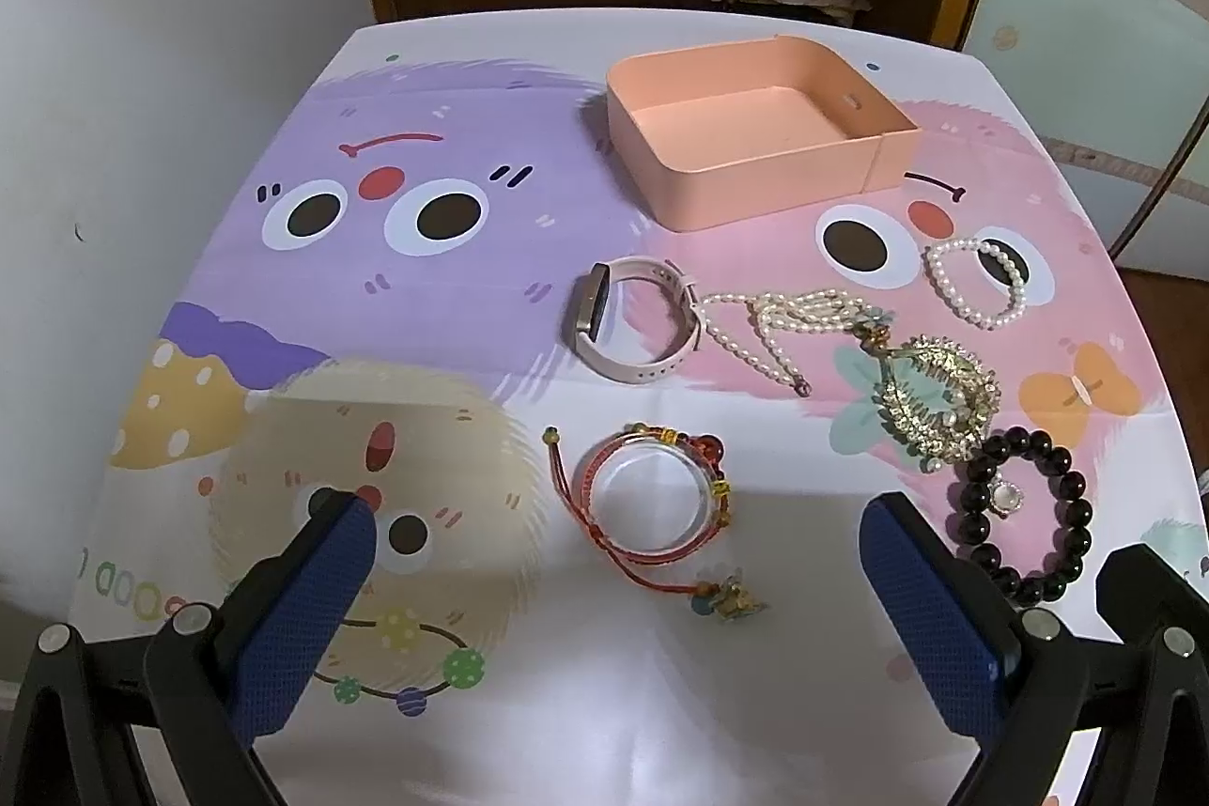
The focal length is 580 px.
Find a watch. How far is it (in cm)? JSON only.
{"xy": [632, 268], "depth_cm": 30.1}
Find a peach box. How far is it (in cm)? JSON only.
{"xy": [747, 128], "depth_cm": 38.0}
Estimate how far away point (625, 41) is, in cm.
45.5
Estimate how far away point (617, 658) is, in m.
0.200
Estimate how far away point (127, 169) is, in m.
0.626
